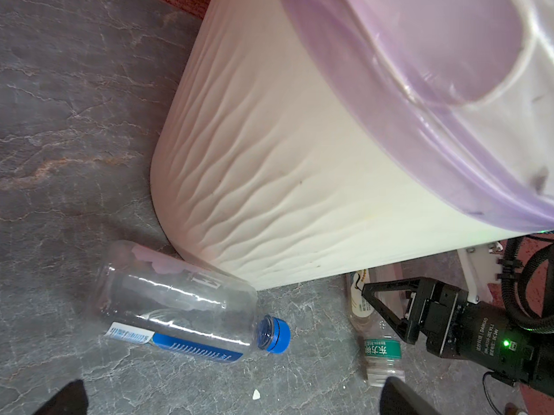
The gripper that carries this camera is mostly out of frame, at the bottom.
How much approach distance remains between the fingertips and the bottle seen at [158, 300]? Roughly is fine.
Approximately 11 cm.
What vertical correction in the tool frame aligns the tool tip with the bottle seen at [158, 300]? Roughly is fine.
5 cm down.
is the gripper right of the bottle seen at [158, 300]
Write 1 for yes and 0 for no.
1
